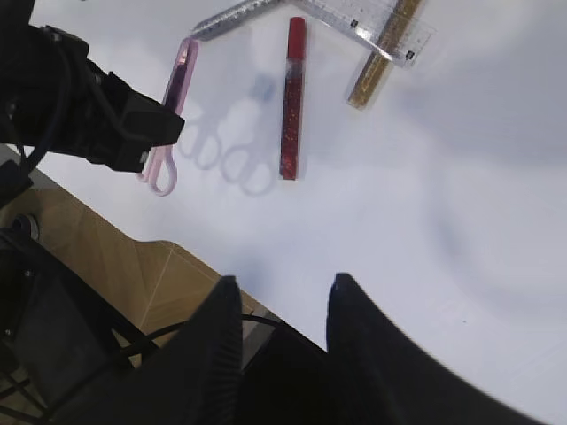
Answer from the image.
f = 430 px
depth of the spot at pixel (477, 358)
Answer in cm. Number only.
30
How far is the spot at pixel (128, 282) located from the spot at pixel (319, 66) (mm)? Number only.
1335
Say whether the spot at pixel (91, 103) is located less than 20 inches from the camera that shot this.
Yep.
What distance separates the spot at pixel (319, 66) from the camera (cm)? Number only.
36
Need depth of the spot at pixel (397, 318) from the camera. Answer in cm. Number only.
33
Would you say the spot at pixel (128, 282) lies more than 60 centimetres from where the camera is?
Yep.
